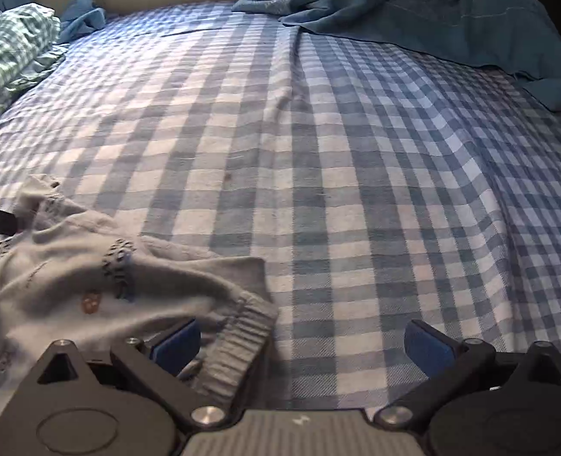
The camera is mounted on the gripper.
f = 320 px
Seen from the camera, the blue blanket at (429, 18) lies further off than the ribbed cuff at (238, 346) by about 46.6 cm.
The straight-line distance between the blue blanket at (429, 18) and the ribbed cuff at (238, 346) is 86.9 cm.
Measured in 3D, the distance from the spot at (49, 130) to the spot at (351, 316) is 47.4 cm.
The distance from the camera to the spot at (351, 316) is 20.9 cm.
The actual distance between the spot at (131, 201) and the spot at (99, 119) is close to 19.6 cm.
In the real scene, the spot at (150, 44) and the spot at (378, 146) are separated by 55.0 cm, point to point.
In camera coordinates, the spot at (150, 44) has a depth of 56.9 cm.
